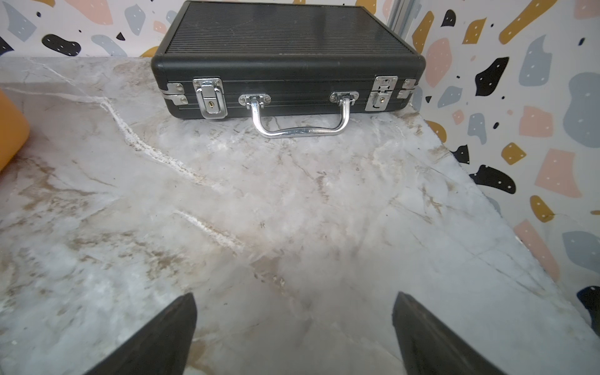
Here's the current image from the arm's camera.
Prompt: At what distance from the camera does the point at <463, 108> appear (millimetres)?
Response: Roughly 297 millimetres

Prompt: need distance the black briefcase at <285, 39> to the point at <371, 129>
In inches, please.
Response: Roughly 6 inches

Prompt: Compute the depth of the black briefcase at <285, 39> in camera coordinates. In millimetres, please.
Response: Roughly 247 millimetres

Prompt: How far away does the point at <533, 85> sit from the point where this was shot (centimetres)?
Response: Roughly 22 centimetres

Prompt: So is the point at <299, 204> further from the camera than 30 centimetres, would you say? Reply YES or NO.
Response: NO

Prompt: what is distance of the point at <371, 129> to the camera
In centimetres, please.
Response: Roughly 26 centimetres

